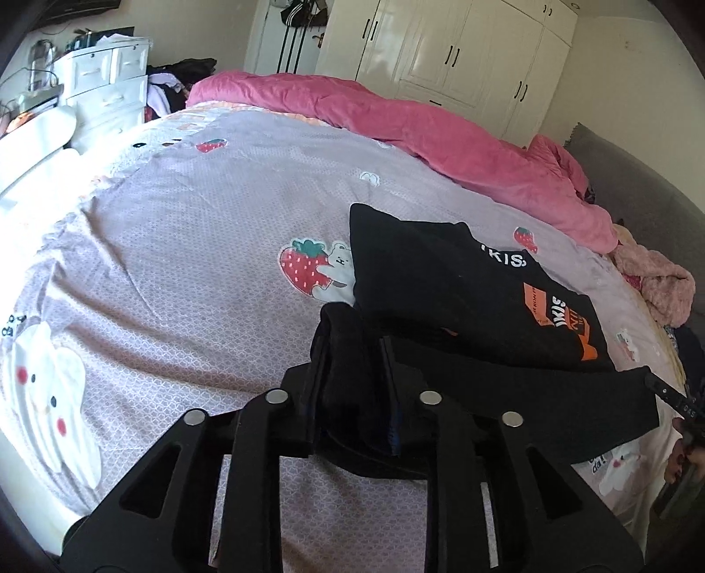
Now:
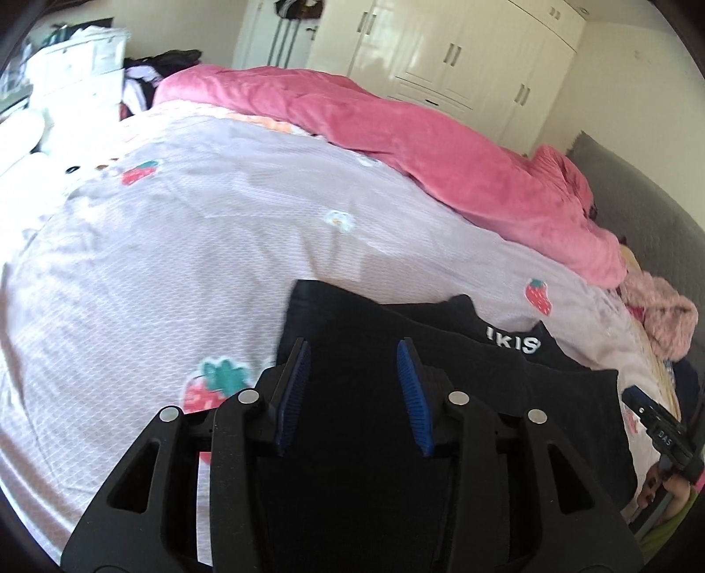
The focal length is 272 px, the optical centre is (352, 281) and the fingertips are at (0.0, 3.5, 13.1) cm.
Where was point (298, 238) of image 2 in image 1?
[345, 184]
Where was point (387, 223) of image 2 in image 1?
[404, 184]
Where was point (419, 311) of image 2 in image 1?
[430, 226]
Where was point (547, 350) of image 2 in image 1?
[532, 269]
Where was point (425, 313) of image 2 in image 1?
[435, 227]
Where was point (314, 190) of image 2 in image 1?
[349, 161]
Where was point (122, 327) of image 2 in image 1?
[226, 223]
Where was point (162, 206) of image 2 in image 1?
[241, 163]
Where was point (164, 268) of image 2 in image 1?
[255, 195]
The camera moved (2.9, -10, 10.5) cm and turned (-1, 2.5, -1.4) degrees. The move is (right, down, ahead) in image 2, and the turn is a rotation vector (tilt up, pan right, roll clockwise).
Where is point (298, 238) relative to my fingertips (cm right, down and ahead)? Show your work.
In image 1: (345, 184)
Lens distortion: too large to triangulate
Estimated depth ≈ 25.9 cm
Right of the camera = (x − centre x) × depth ÷ focal length = (298 − 352) × 25.9 ÷ 272 = -5.1 cm
Down from the camera = (y − centre y) × depth ÷ focal length = (238 − 281) × 25.9 ÷ 272 = -4.1 cm
From the fingertips = (right, down, depth) − fingertips = (-5.1, -4.1, 25.9) − (0.0, 3.5, 13.1) = (-5.1, -7.6, 12.8) cm
Is that point where the fingertips would close? no
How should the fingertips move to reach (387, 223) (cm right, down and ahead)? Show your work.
In image 1: (404, 184)
Lens distortion: too large to triangulate
Estimated depth ≈ 33.1 cm
Right of the camera ≈ 4.4 cm
Down from the camera ≈ -7.2 cm
From the fingertips = (right, down, depth) − fingertips = (4.4, -7.2, 33.1) − (0.0, 3.5, 13.1) = (4.4, -10.7, 20.0) cm
Is that point where the fingertips would close? no
